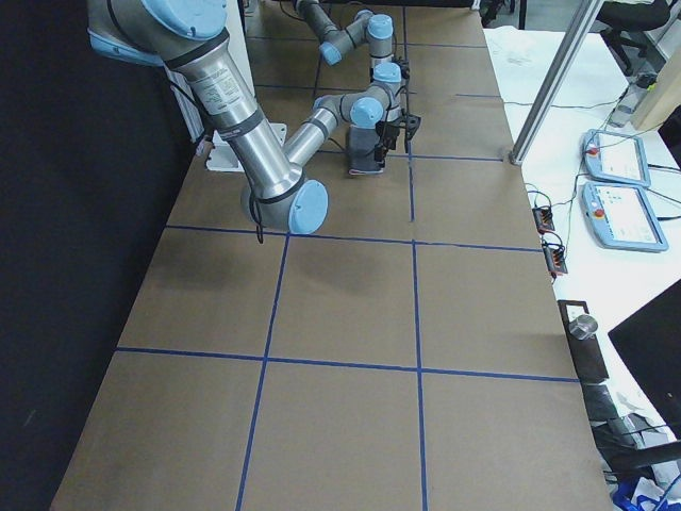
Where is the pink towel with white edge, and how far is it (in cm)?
(363, 142), 150.0 cm
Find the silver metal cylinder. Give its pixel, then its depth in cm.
(584, 327), 109.1 cm
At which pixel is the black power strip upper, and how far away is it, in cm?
(543, 215), 137.8 cm
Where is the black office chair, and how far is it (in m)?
(624, 25), 3.058 m
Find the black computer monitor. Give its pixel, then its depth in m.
(649, 340), 0.883 m
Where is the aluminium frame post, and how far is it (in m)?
(547, 102), 1.214 m
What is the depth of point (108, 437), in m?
0.916
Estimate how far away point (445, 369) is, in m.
1.008
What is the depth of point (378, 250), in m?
1.221
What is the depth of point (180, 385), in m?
0.983
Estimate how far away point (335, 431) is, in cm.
92.6
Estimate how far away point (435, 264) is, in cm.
119.4
